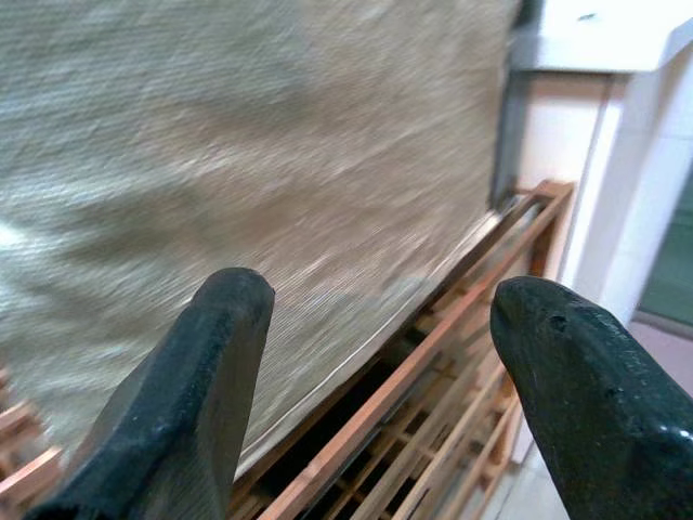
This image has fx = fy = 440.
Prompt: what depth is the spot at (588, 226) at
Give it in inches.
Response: That's 21.8 inches.

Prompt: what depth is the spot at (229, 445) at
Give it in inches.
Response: That's 2.9 inches.

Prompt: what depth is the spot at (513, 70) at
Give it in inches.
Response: That's 13.2 inches.

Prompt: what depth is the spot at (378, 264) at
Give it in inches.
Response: That's 9.6 inches.

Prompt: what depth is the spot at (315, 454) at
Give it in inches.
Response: That's 9.7 inches.

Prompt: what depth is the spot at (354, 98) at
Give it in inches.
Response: That's 7.5 inches.

